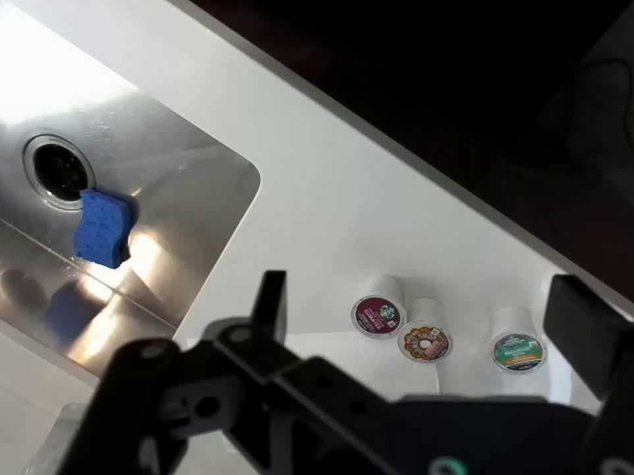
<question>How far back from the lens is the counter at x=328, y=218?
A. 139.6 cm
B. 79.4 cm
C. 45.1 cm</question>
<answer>C</answer>
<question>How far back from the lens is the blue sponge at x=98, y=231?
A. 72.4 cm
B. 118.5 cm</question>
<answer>A</answer>
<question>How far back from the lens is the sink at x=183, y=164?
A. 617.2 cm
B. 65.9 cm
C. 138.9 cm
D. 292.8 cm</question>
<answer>B</answer>
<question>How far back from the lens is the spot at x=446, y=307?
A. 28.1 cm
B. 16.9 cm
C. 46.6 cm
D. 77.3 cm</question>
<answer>C</answer>
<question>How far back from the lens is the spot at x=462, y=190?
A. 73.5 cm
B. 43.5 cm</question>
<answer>B</answer>
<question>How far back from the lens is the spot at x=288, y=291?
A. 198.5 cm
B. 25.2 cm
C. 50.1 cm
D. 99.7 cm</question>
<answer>C</answer>
